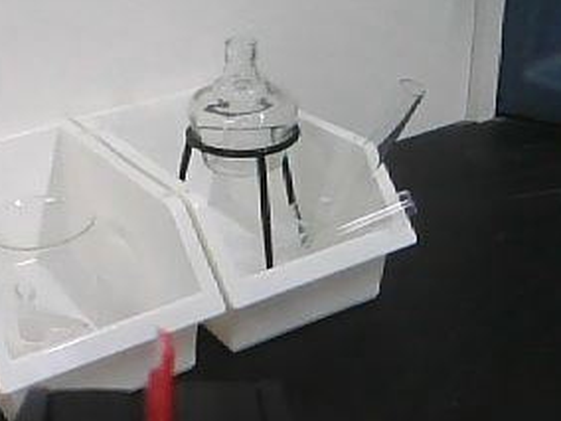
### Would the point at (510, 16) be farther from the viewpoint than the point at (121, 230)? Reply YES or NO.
YES

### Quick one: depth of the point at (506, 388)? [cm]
63.9 cm

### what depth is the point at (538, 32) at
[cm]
101.8 cm

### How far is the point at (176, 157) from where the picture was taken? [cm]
79.4 cm

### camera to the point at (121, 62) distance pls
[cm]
77.4 cm

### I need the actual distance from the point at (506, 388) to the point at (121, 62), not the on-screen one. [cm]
37.8 cm

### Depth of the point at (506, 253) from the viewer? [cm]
79.1 cm

